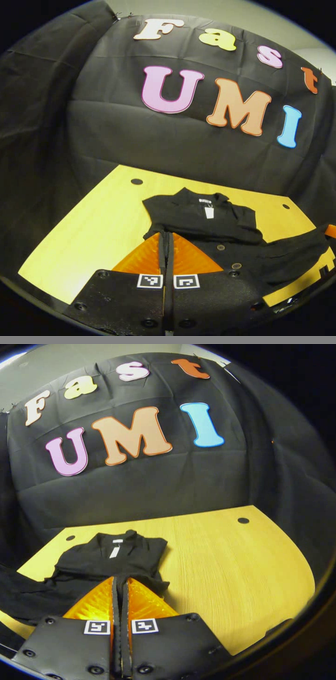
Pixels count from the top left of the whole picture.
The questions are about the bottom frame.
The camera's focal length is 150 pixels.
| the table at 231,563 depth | 41.1 cm |
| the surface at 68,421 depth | 60.8 cm |
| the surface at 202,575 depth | 38.0 cm |
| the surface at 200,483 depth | 79.3 cm |
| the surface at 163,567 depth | 43.1 cm |
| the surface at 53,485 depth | 73.8 cm |
